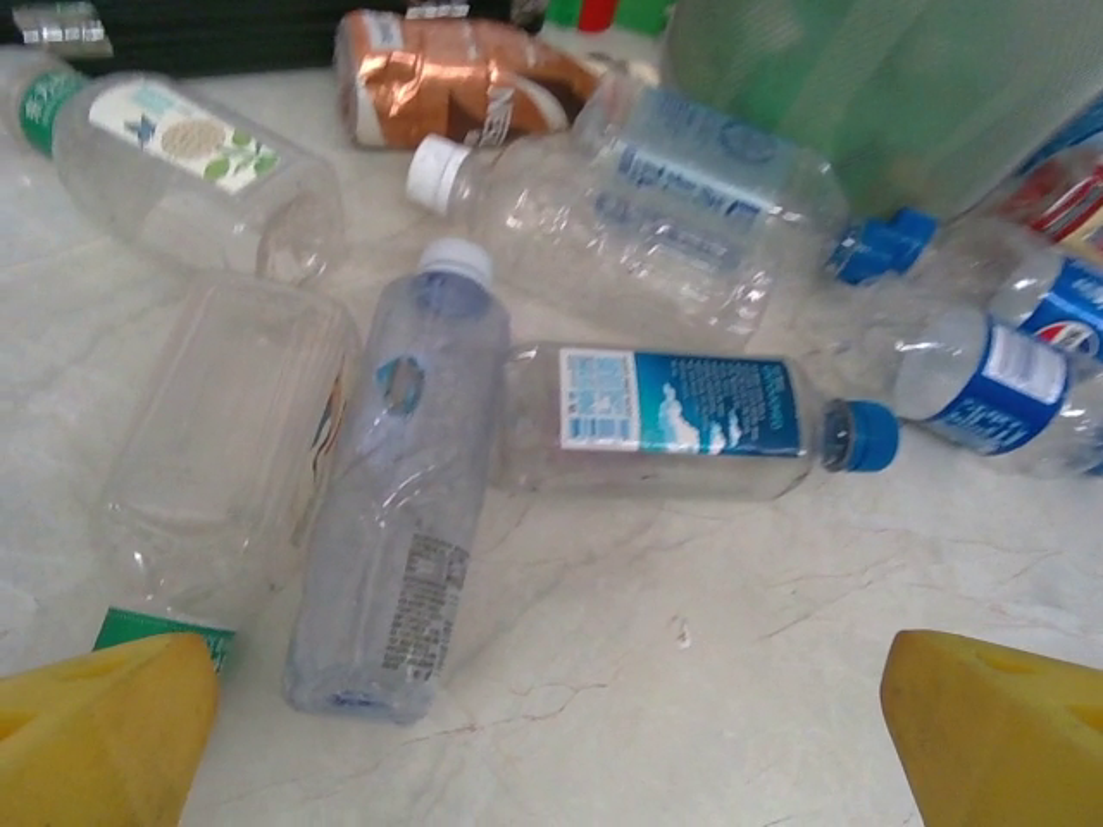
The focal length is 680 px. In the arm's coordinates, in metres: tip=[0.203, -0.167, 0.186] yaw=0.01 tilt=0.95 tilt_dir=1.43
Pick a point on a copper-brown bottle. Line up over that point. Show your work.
Copper-brown bottle: pixel (450, 95)
Going straight down, the gripper lands at: (454, 730)
Error right in the picture ~ -0.018 m
Error up in the picture ~ 0.259 m
Picture right, in the arm's axes = (cos(yaw), sin(yaw)) = (cos(0.01), sin(0.01)) = (1.000, 0.010)
Picture up, in the arm's axes = (-sin(yaw), cos(yaw)) = (-0.010, 1.000)
Move = error right * picture right + error up * picture up = -0.018 * (1.000, 0.010) + 0.259 * (-0.010, 1.000) = (-0.021, 0.259) m
New position = tip + move = (0.203, -0.167) + (-0.021, 0.259) = (0.182, 0.092) m
Length of the move = sqrt((-0.021)**2 + 0.259**2) = 0.260 m
Lined up before moving (within 0.02 m)? 0.260 >= 0.02, so no
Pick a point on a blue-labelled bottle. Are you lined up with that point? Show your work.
Blue-labelled bottle: pixel (673, 422)
Going straight down, the gripper lands at: (454, 730)
Error right in the picture ~ 0.070 m
Error up in the picture ~ 0.098 m
Picture right, in the arm's axes = (cos(yaw), sin(yaw)) = (cos(0.01), sin(0.01)) = (1.000, 0.010)
Picture up, in the arm's axes = (-sin(yaw), cos(yaw)) = (-0.010, 1.000)
Move = error right * picture right + error up * picture up = 0.070 * (1.000, 0.010) + 0.098 * (-0.010, 1.000) = (0.069, 0.099) m
New position = tip + move = (0.203, -0.167) + (0.069, 0.099) = (0.272, -0.068) m
Length of the move = sqrt(0.069**2 + 0.099**2) = 0.121 m
Lined up (within 0.02 m)? 0.121 >= 0.02, so no
